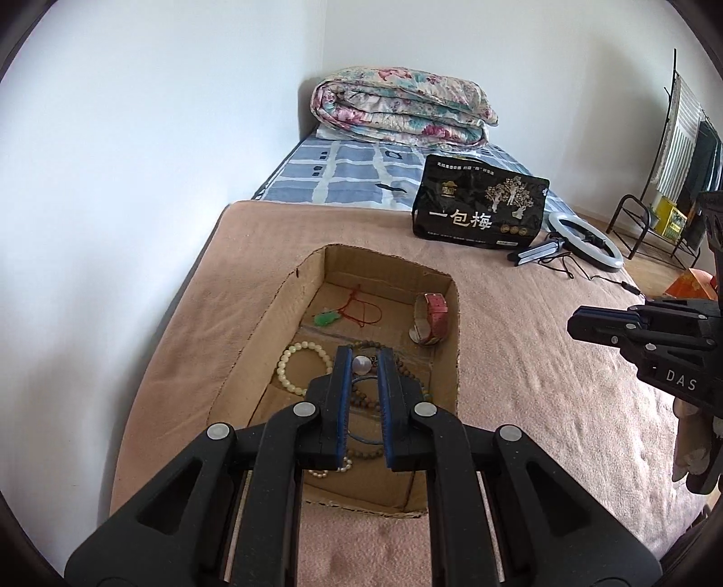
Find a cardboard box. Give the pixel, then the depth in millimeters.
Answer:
[289,294], 287 millimeters

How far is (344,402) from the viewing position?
0.085 metres

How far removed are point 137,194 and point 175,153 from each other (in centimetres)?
9.3

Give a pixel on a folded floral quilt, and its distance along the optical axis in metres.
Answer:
(398, 109), 0.907 metres

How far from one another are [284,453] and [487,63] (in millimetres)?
1765

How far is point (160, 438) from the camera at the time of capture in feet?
0.620

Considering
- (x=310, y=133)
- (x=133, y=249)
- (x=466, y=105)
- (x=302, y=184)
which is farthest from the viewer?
(x=310, y=133)

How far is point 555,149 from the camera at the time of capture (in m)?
1.352

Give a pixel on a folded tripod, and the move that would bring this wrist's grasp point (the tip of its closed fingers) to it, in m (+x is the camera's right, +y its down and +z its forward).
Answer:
(540, 252), offset (0.344, -0.096, 0.329)

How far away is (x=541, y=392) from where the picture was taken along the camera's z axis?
26.7 cm

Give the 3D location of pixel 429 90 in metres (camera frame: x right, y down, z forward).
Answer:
(0.248, -0.715, 0.825)

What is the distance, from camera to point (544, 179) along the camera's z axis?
383mm

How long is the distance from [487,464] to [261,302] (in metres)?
0.321

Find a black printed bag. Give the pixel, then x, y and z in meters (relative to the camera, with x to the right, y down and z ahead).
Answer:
[479, 212], at (0.198, -0.121, 0.432)

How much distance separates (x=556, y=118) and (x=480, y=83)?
57.0cm

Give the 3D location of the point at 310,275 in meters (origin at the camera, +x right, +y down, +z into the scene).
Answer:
(-0.061, -0.010, 0.324)

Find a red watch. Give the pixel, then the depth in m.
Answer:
(434,312), 0.270 m

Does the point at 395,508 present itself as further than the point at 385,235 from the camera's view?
No

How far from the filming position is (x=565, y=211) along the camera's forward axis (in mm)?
756

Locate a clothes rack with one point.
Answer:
(678,181)

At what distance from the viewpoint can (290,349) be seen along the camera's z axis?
281mm

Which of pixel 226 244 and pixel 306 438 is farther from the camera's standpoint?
pixel 226 244

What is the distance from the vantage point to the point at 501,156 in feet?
3.832
